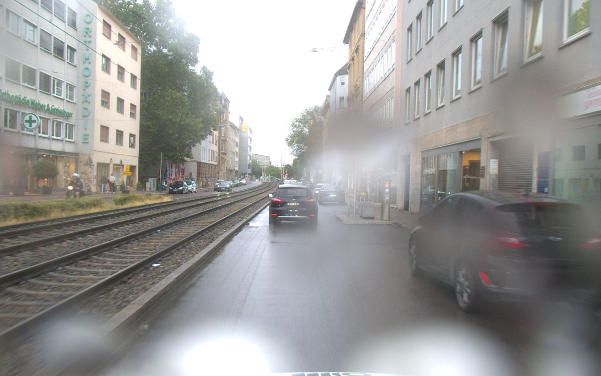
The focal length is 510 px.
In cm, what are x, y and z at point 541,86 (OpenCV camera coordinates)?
(611, -242, 1306)

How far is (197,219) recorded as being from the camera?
70.0 feet

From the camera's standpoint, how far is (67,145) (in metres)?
44.3

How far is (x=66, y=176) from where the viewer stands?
46.4m

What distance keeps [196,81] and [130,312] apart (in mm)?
61868

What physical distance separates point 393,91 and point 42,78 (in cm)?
2773

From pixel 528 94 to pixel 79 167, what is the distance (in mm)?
42270

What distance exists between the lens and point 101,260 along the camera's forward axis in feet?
33.8

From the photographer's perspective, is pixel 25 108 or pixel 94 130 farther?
pixel 94 130

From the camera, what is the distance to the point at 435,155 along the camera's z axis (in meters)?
22.6

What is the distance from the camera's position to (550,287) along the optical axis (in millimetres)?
5690

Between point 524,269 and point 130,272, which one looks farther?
point 130,272

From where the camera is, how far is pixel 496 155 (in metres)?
15.6

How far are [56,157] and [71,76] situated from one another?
301 inches

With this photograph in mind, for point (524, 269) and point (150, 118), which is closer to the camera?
point (524, 269)

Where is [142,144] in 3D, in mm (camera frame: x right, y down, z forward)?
(-22105, -5244, 68727)

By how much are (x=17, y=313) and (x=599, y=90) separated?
36.4 ft

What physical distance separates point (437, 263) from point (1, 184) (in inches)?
1392

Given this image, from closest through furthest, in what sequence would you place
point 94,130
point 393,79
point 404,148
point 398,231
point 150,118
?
point 398,231, point 404,148, point 393,79, point 94,130, point 150,118

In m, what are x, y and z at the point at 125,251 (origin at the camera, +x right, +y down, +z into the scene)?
(-4.12, 1.45, 11.59)

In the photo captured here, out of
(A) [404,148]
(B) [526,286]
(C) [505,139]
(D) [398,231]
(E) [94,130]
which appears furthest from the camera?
(E) [94,130]

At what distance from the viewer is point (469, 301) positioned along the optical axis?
631 centimetres

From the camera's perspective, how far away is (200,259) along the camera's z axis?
956 centimetres
